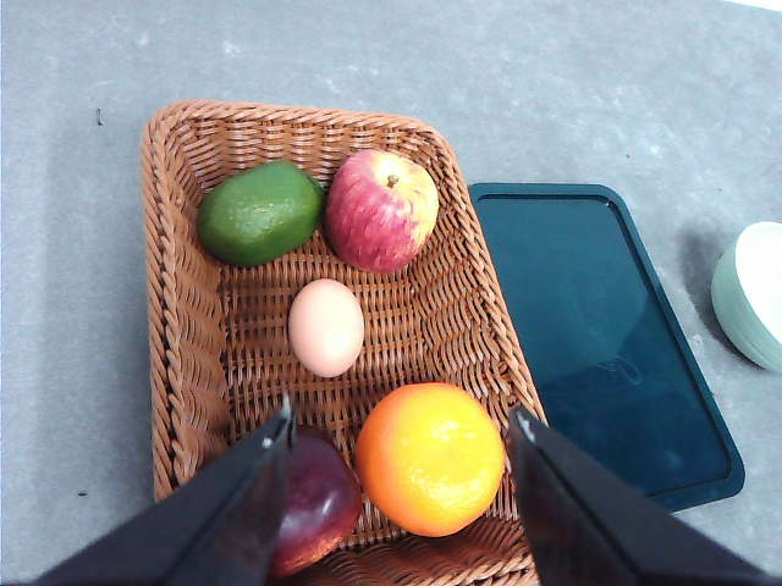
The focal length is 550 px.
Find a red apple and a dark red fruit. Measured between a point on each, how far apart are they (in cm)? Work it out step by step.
Red apple: pixel (381, 209), depth ≈ 32.7 cm
Dark red fruit: pixel (314, 502), depth ≈ 24.8 cm
Gap across the image ≈ 14.5 cm
Depth gap = 32.7 - 24.8 = 7.9 cm
Distance = √(gap across the image² + depth gap²) = √(14.5² + 7.9²) = 16.5 cm
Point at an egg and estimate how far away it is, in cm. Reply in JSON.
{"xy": [326, 329], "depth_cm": 31.3}
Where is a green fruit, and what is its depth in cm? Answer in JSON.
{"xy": [262, 213], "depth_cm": 31.9}
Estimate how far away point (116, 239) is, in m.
0.352
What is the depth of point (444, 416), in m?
0.285
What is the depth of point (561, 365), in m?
0.408
